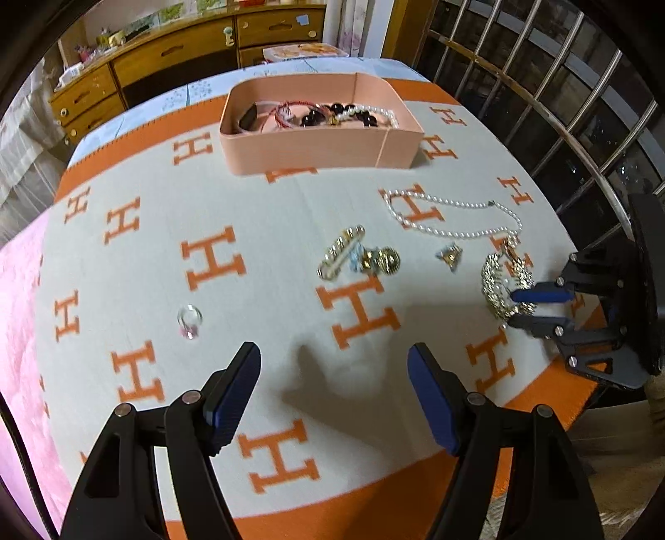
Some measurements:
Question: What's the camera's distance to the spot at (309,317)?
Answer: 6.6 inches

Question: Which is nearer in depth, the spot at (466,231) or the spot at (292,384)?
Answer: the spot at (292,384)

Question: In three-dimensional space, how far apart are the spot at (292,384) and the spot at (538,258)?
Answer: 10.9 inches

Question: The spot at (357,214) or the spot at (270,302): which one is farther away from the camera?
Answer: the spot at (357,214)

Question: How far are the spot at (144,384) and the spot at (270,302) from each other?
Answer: 4.6 inches

